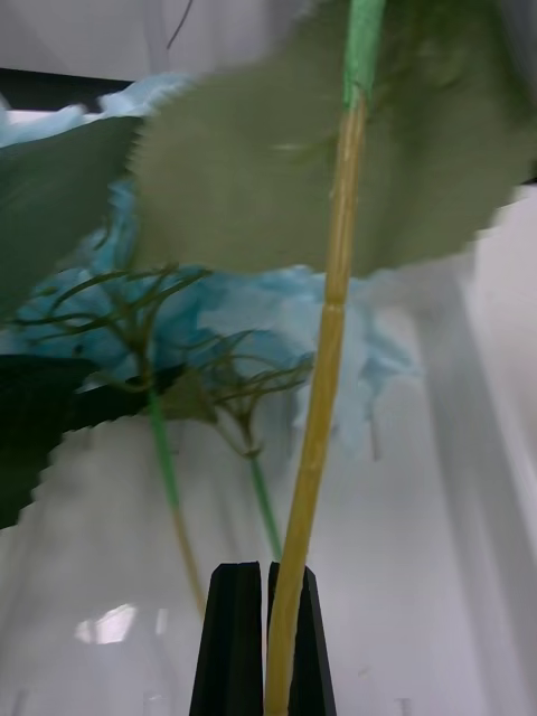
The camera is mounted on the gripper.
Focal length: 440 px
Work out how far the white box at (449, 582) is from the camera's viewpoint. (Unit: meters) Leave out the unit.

0.210

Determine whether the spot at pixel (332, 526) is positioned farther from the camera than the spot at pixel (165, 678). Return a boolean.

true

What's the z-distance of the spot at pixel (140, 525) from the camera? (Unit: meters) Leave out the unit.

0.221

